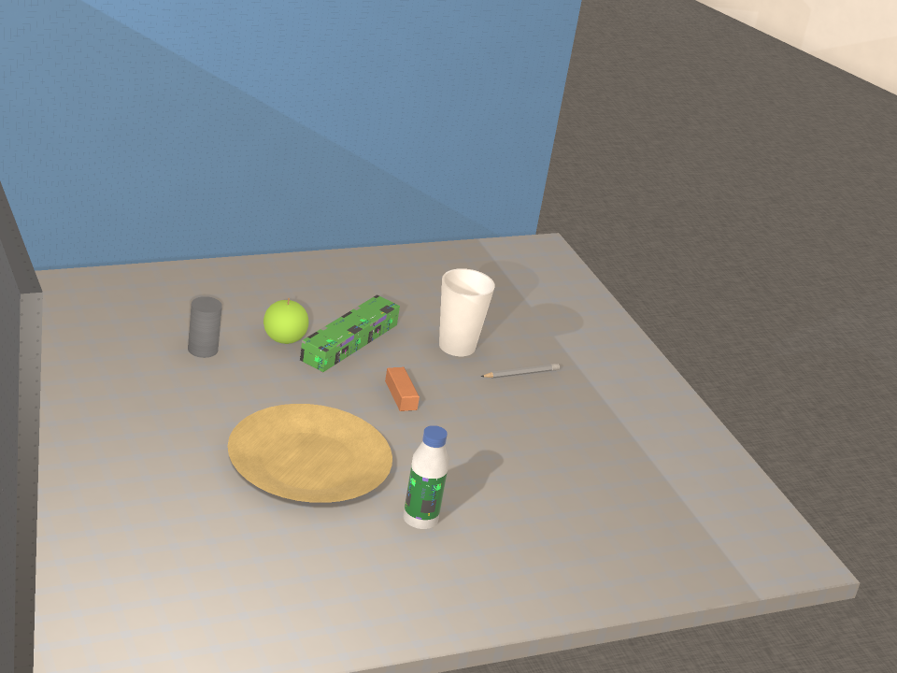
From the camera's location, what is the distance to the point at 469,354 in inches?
102.75

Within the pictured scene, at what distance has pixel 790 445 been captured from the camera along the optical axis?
367.8cm

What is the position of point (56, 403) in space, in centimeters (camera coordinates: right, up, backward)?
(-53.4, -9.1, -235.4)

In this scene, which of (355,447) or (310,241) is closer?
(355,447)

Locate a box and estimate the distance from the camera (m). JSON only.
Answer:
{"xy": [348, 333], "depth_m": 2.544}

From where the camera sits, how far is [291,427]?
2.374 meters

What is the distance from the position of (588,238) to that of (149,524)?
233.7cm

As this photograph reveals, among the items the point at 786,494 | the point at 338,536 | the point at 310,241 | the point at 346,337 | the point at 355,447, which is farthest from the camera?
the point at 786,494

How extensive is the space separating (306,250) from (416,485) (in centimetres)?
81.6

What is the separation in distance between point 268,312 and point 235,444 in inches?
11.55

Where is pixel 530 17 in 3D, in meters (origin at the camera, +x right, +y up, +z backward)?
(0.135, 0.525, -2.841)

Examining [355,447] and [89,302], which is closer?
[355,447]

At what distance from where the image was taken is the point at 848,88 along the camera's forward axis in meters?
5.443

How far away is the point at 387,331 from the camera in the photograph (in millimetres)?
2632

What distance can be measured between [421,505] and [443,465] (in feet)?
0.213

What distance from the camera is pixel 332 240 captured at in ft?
9.626

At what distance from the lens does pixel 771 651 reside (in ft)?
10.181

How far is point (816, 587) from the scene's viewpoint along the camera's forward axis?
2.256m

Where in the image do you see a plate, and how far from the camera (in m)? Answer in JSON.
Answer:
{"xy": [309, 452], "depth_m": 2.336}
